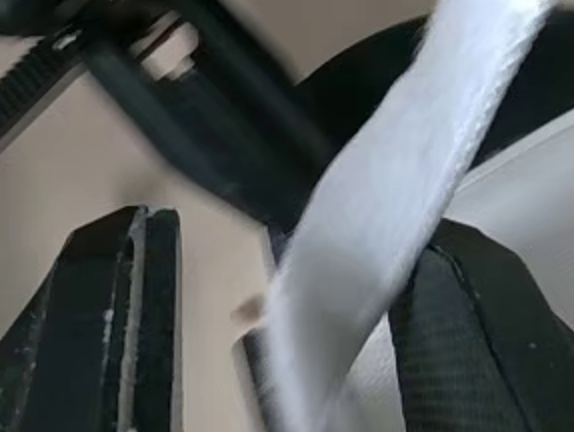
Please tell me whether point 201,175 or point 447,107 is farther from the camera. Tell me briefly. Point 201,175 is further away.
At what distance from the camera does the loose white strap @ 437,129 appear? Tell me briefly. About 8.0 centimetres.
Estimate how far point 521,183 lies from the loose white strap @ 437,129 in the physical scene. Tell me briefly. Straight line: 4.8 centimetres.
